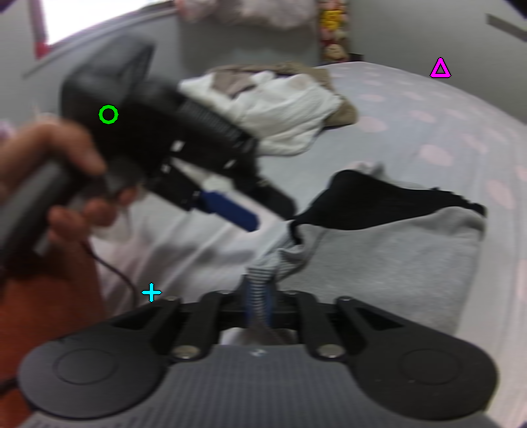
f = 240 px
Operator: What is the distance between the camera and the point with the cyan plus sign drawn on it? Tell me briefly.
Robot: Looks like 0.228 m.
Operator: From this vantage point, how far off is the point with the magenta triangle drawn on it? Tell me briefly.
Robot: Looks like 1.057 m.
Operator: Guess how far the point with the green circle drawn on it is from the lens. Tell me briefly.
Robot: The depth is 0.108 m.
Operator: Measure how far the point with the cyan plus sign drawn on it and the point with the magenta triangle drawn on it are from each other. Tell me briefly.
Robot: Straight line: 1.921 m.
